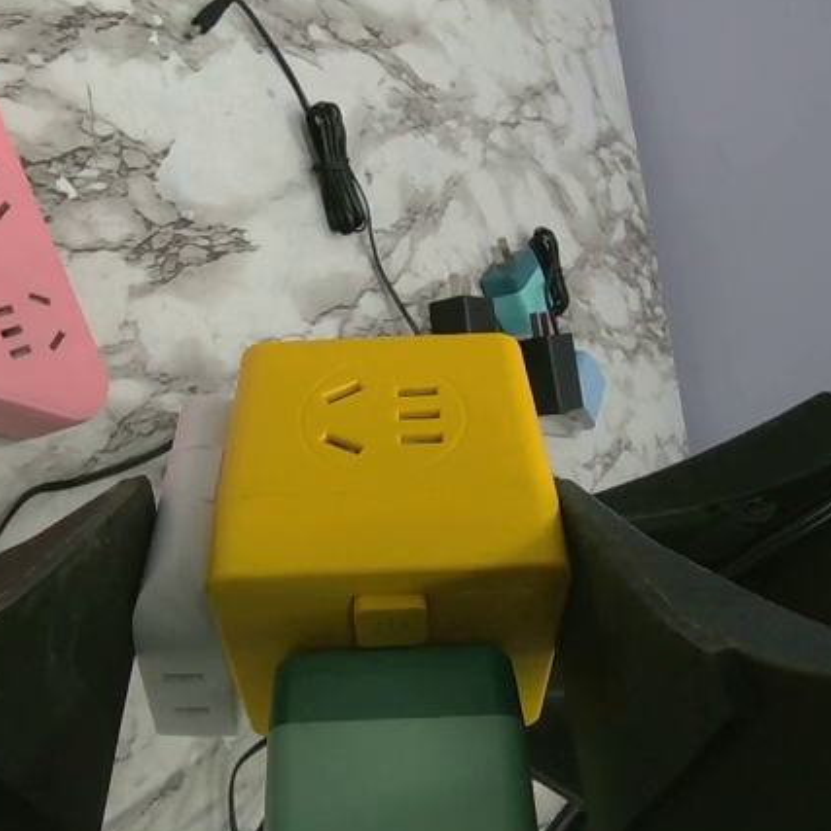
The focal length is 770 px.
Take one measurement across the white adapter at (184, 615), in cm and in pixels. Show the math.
Physical size ≈ 6.4 cm
Opposite edges: (180, 414), (187, 735)
Size in pixels = √((187 - 180)² + (735 - 414)²) = 321 px
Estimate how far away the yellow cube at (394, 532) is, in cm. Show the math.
Physical size ≈ 5.6 cm
Opposite edges: (214, 539), (559, 526)
Size in pixels = √((559 - 214)² + (539 - 526)²) = 345 px
Depth = focal length × physical size / size in pixels = 770 × 5.6 / 345 = 12.5 cm
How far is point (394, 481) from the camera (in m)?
0.130
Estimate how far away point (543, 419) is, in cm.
54.7
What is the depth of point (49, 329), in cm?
23.6
